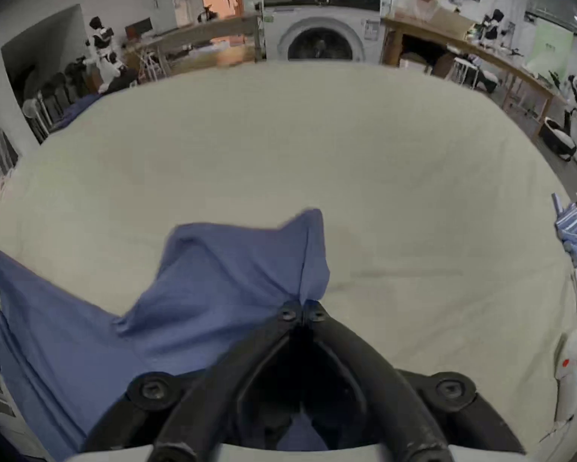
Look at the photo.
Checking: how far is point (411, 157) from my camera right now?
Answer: I'd estimate 25.5 centimeters.
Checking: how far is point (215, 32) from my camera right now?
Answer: I'd estimate 82.3 centimeters.
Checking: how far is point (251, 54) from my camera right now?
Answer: I'd estimate 113.9 centimeters.
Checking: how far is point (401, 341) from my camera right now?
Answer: I'd estimate 14.4 centimeters.
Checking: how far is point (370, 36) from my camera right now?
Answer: I'd estimate 70.0 centimeters.
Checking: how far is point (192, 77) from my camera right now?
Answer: I'd estimate 54.5 centimeters.
